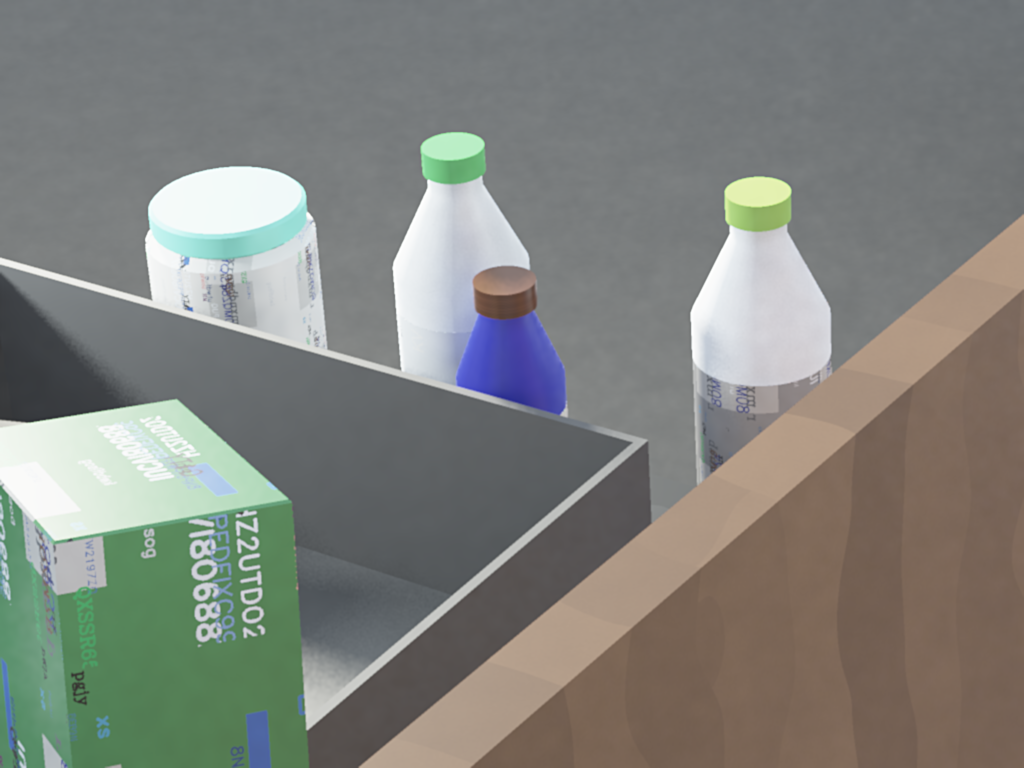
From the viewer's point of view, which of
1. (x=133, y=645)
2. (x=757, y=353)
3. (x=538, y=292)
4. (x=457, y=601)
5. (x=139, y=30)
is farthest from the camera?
(x=139, y=30)

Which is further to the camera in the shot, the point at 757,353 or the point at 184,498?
the point at 757,353

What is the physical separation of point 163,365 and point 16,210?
7.512 ft

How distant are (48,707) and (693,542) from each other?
19.8cm

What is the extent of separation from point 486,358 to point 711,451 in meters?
0.116

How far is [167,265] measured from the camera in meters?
1.690

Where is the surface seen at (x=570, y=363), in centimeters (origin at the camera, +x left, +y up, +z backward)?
(-6.2, 2.2, -350.2)

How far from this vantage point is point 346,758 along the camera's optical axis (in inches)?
53.12

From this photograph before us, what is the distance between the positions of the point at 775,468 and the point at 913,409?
0.172 ft

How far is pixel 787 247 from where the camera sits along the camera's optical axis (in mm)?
1523

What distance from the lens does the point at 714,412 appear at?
1550mm

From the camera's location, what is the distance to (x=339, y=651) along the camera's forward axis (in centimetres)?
157.7

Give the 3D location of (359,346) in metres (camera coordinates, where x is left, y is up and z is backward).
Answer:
(0.164, 0.040, -3.562)

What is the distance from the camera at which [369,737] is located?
136.0cm

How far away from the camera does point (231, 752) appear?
862 mm

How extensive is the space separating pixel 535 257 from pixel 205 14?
87.1 cm

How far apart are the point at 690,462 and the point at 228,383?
170.3cm

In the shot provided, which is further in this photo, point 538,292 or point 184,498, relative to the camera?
point 538,292

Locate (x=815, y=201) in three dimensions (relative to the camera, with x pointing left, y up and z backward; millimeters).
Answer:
(-349, 210, -3803)

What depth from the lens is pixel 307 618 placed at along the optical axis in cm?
160.4

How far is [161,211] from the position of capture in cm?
170.0

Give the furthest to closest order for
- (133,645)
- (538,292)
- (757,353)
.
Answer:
(538,292)
(757,353)
(133,645)
